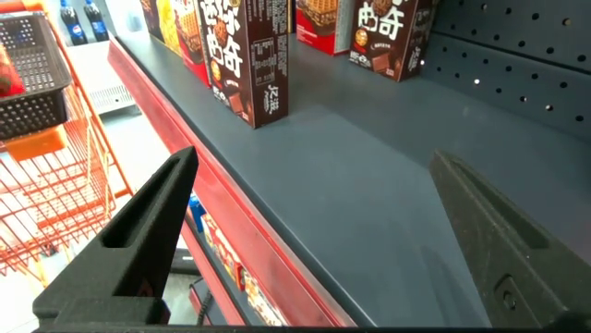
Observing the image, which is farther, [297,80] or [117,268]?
[297,80]

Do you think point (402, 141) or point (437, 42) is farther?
point (437, 42)

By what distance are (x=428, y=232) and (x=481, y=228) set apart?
0.145m

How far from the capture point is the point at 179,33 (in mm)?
397

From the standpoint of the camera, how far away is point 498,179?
0.261m

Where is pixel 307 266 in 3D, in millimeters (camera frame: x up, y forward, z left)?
(-67, 204, -8)

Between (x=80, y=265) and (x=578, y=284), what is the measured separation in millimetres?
113

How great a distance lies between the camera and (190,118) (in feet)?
1.091

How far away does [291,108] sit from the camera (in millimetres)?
354

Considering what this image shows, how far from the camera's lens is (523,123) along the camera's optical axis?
0.322 metres

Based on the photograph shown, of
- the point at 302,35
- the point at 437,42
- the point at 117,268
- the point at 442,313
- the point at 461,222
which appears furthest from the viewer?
the point at 302,35

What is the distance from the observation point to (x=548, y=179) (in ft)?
0.848

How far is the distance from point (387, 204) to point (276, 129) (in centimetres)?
14.2

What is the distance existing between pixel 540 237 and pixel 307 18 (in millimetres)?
484

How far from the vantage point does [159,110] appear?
37.2cm

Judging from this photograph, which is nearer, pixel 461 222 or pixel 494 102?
pixel 461 222

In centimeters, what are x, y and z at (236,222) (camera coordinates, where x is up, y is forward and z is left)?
(-4.7, 25.8, 5.0)

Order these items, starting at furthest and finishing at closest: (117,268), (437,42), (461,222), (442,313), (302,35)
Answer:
(302,35), (437,42), (442,313), (461,222), (117,268)

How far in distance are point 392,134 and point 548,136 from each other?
0.516 ft

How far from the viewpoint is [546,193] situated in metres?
0.246

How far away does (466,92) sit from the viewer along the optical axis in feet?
1.295

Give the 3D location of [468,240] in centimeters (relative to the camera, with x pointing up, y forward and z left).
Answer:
(-2.4, 9.6, -5.6)

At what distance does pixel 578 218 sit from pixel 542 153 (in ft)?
0.264
